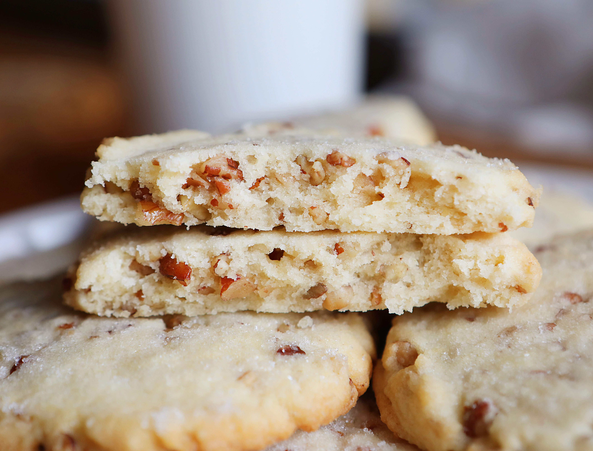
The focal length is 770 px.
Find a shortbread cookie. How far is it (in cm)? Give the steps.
Position in the image: (296, 272)
Edges: (68, 275), (538, 268)
Size in the image = √((538 - 68)² + (275 - 268)²) = 470 px
True size ≈ 6.5 cm
Distance from the camera = focal length · true size / size in the image = 770 · 6.5 / 470 = 10.6 cm
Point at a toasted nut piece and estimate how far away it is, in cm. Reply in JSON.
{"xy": [157, 214], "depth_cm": 10.3}
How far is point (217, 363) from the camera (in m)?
0.096
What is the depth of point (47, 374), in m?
0.095
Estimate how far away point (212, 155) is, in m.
0.102
